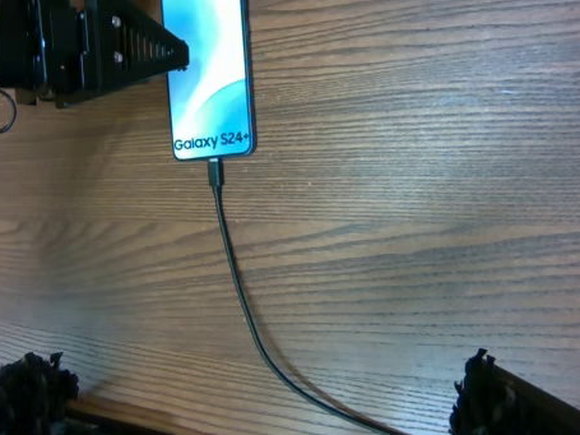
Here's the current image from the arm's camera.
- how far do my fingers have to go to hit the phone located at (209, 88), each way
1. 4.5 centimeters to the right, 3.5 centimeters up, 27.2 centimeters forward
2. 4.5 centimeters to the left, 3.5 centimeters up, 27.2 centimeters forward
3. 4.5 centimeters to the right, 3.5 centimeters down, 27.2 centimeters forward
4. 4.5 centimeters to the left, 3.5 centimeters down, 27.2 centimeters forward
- 2
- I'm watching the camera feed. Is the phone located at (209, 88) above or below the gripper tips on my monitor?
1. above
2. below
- 1
